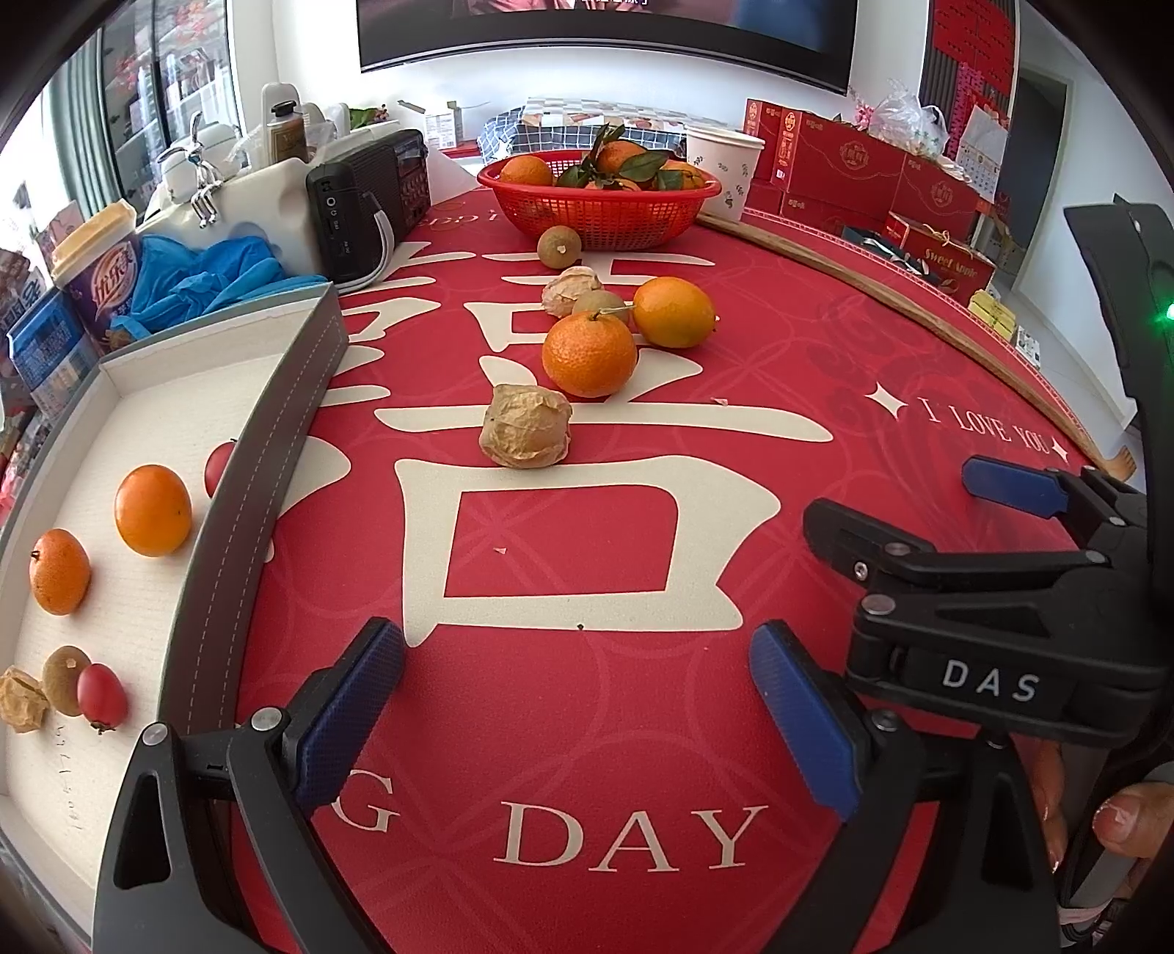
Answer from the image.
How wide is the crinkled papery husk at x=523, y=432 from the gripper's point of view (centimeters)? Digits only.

2.7

